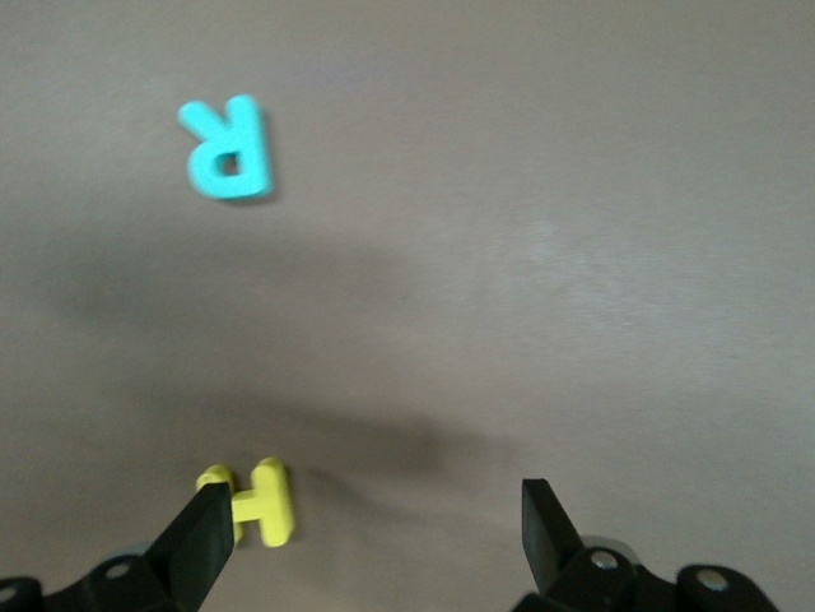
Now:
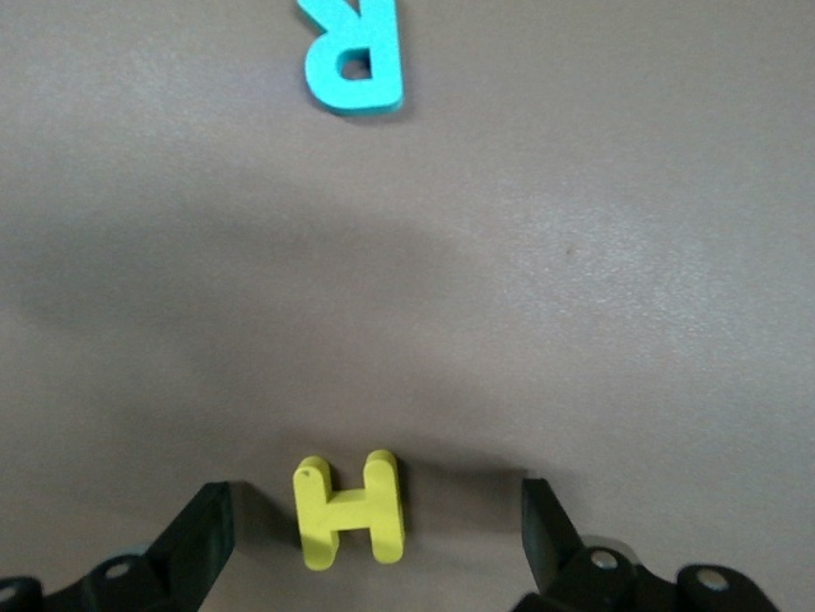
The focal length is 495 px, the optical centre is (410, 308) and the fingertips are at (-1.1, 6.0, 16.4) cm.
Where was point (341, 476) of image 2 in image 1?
[239, 479]
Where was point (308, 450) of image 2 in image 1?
[212, 460]
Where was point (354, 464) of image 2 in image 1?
[249, 469]
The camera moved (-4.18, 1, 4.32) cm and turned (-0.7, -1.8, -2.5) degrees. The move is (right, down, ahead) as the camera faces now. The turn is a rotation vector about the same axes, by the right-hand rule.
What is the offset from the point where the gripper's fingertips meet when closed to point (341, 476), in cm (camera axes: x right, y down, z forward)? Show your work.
Same point in image 1: (239, 479)
Lens distortion: small
Without the rotation = (239, 479) rotated by (0.7, 1.8, 2.5) degrees = (250, 463)
Disparity in x = 250 - 341 = -91 px
Pixels from centre = 250 - 410 = -160 px
Depth = (focal length * move right - pixels from centre * move ahead) / disparity = (495 * (-4.18) - (-160) * 4.32) / (-91) = (-2069.1 - (-691.2)) / (-91) = -1377.9 / (-91) = 15.1 cm
Right of the camera = (x - centre x) * depth / focal length = (341 - 410) * 15.1 / 495 = -2.1 cm
Down from the camera = (y - centre y) * depth / focal length = (476 - 308) * 15.1 / 495 = 5.1 cm
From the fingertips = (right, down, depth) - fingertips = (-2.1, 5.1, 15.1) - (-1.1, 6.0, 16.4) = (-1.0, -0.9, -1.3) cm
Between the fingers? yes
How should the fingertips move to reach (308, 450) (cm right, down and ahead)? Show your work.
Same point in image 1: (212, 460)
Lens distortion: small
Without the rotation = (212, 460) rotated by (0.7, 1.8, 2.5) degrees = (224, 443)
Disparity in x = 224 - 308 = -84 px
Pixels from centre = 224 - 410 = -186 px
Depth = (focal length * move right - pixels from centre * move ahead) / disparity = (495 * (-4.18) - (-186) * 4.32) / (-84) = (-2069.1 - (-803.52)) / (-84) = -1265.58 / (-84) = 15.1 cm
Right of the camera = (x - centre x) * depth / focal length = (308 - 410) * 15.1 / 495 = -3.1 cm
Down from the camera = (y - centre y) * depth / focal length = (450 - 308) * 15.1 / 495 = 4.3 cm
From the fingertips = (right, down, depth) - fingertips = (-3.1, 4.3, 15.1) - (-1.1, 6.0, 16.4) = (-2.0, -1.7, -1.3) cm
Between the fingers? maybe
